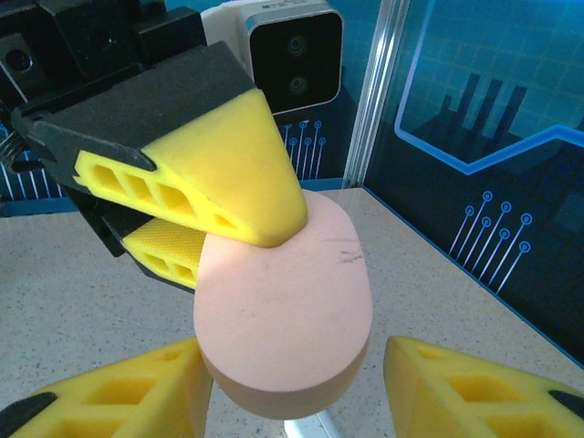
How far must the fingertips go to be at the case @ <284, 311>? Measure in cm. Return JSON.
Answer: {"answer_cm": 2.4}
